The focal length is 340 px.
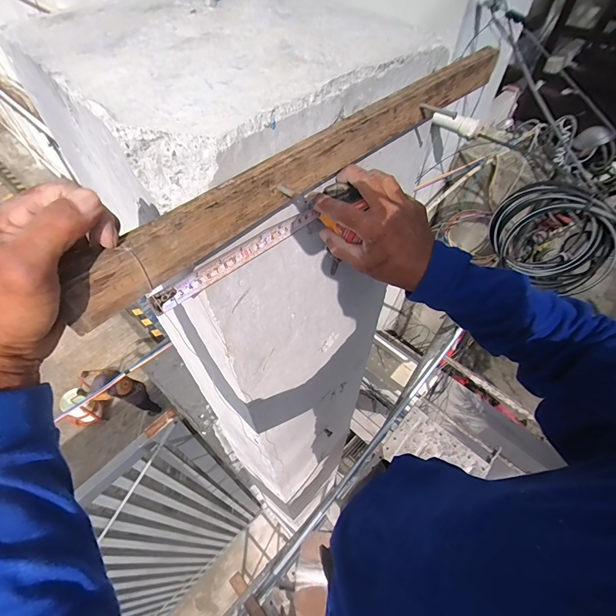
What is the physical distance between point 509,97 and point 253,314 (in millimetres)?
2604

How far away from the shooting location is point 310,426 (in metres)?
0.957

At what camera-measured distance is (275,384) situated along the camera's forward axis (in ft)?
2.006

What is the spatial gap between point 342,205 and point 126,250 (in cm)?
20.7

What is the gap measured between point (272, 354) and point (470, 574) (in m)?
0.361

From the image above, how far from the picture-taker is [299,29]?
36.1cm

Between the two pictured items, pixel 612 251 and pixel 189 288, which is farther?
pixel 612 251

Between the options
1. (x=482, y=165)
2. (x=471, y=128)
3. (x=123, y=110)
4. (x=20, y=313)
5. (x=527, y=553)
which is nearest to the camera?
(x=20, y=313)

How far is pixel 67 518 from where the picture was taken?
22.2 cm

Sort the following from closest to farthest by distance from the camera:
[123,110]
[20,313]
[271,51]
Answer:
1. [20,313]
2. [123,110]
3. [271,51]

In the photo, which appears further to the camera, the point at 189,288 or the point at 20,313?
the point at 189,288

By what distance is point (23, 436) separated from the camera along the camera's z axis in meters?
0.206

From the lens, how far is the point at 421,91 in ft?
1.255

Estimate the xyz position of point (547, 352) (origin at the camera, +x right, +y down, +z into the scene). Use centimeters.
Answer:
(25.9, 4.8, 37.2)

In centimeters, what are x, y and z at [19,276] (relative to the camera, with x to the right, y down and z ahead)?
(-15.0, -1.6, 17.9)

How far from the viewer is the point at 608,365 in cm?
32.4

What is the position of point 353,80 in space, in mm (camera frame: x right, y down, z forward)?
(44, -220, 332)

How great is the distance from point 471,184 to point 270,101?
6.549 ft

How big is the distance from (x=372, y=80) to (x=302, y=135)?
99mm

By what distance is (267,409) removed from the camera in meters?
0.648

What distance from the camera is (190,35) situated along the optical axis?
1.119 feet

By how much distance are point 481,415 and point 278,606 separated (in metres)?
1.977

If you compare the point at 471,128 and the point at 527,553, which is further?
the point at 471,128
